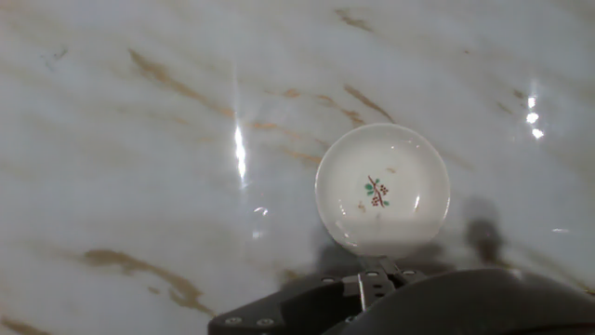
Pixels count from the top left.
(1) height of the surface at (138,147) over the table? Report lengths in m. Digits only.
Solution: 0.000
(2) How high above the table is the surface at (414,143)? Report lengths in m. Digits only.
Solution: 0.016
